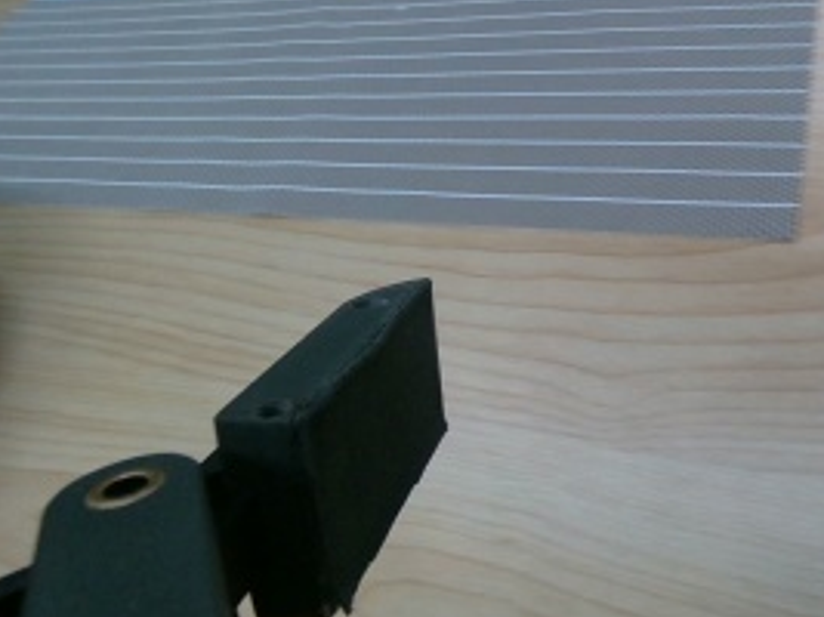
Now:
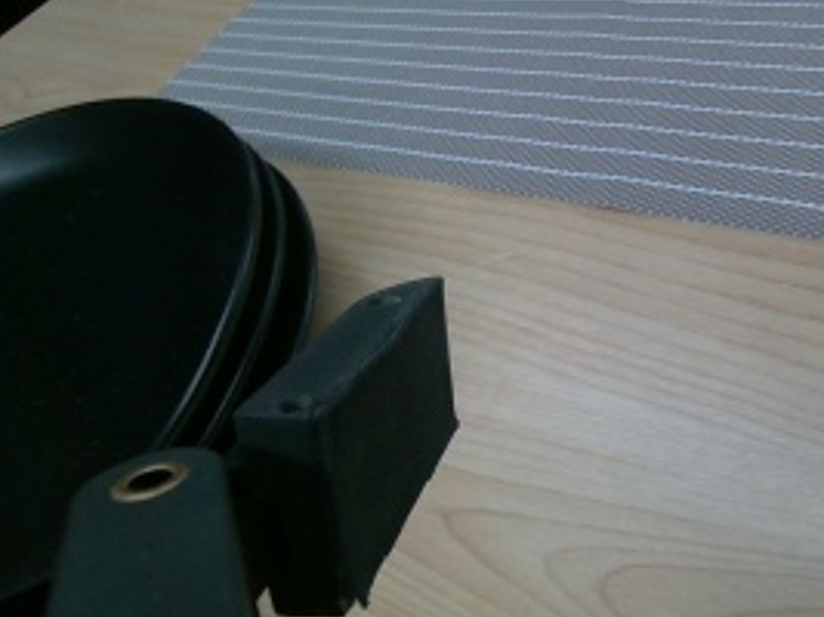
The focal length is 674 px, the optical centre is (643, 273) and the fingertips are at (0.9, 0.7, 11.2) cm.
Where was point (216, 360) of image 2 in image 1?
out of view
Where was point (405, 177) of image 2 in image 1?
[82, 206]
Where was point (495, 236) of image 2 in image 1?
[158, 252]
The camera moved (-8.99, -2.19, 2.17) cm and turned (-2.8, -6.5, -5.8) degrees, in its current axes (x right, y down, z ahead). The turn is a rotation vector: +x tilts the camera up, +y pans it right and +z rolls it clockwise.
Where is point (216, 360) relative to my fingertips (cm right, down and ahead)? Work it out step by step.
In image 1: out of view, so can't triangulate
Depth by eye ≈ 16.1 cm
Right of the camera = (x - centre x) · depth / focal length = (216 - 643) · 16.1 / 674 = -10.2 cm
Down from the camera = (y - centre y) · depth / focal length = (360 - 273) · 16.1 / 674 = 2.1 cm
From the fingertips = (right, down, depth) - fingertips = (-10.2, 2.1, 16.1) - (0.9, 0.7, 11.2) = (-11.1, 1.4, 4.9) cm
Between the fingers? no
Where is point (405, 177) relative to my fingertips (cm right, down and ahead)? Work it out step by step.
In image 1: (82, 206)
Lens distortion: small
Without the rotation = (82, 206) rotated by (2.8, 6.5, 5.8) degrees = (207, 131)
Disparity in x = 207 - 405 = -198 px
Pixels from centre = 207 - 643 = -436 px
Depth = (focal length · move right - pixels from centre · move ahead) / disparity = (674 · (-8.99) - (-436) · 2.17) / (-198) = (-6059.26 - (-946.12)) / (-198) = -5113.14 / (-198) = 25.8 cm
Right of the camera = (x - centre x) · depth / focal length = (405 - 643) · 25.8 / 674 = -9.1 cm
Down from the camera = (y - centre y) · depth / focal length = (177 - 273) · 25.8 / 674 = -3.7 cm
From the fingertips = (right, down, depth) - fingertips = (-9.1, -3.7, 25.8) - (0.9, 0.7, 11.2) = (-10.0, -4.4, 14.6) cm
Between the fingers? no
